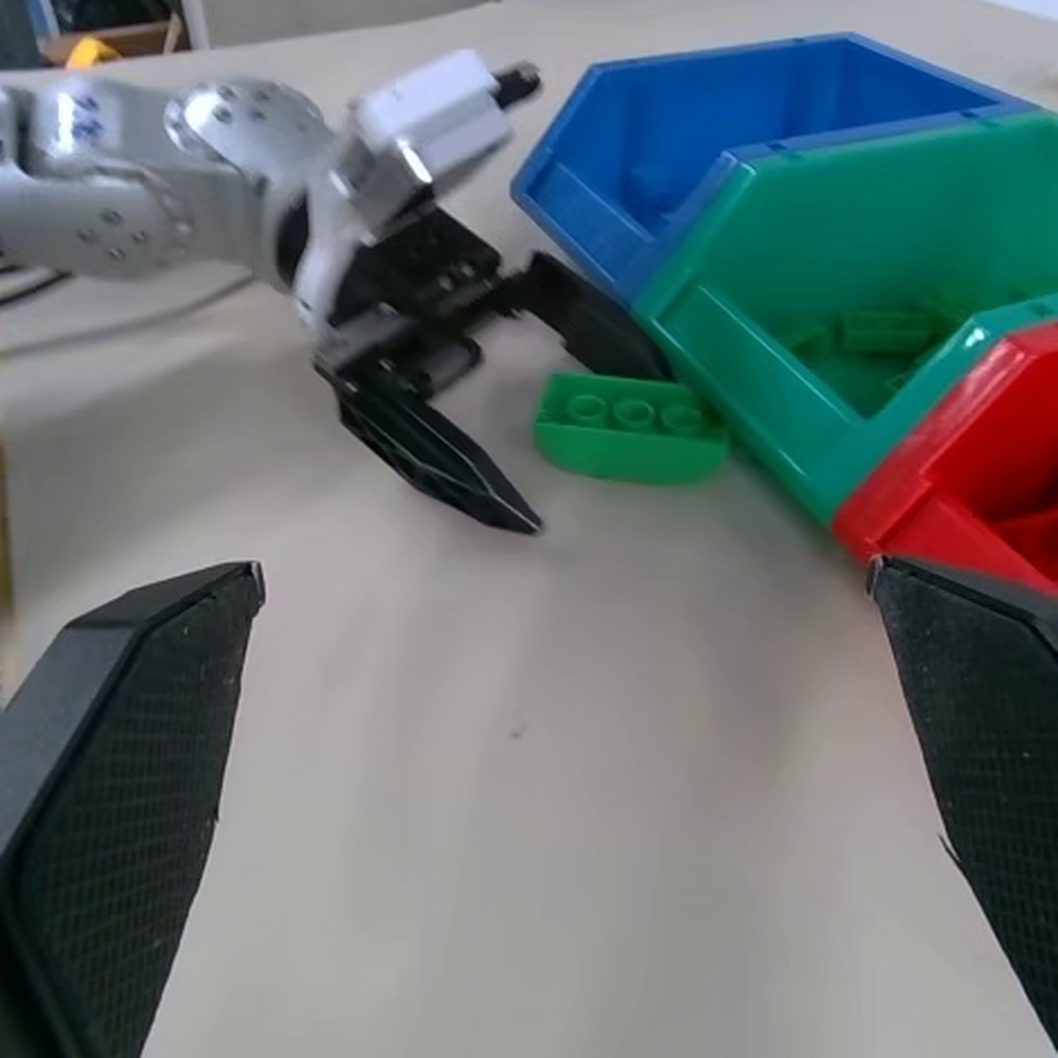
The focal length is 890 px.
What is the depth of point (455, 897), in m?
0.194
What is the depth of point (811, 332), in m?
0.337
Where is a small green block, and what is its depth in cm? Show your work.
Pixel: (867, 332)
Edges: (843, 333), (933, 333)
Size in the image = 933 - 843 = 90 px
Actual size: about 3.4 cm
Distance from the camera = focal length * actual size / size in the image = 890 * 3.4 / 90 = 33.6 cm
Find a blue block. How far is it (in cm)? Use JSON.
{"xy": [653, 133], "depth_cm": 40.0}
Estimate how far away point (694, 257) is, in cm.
30.1
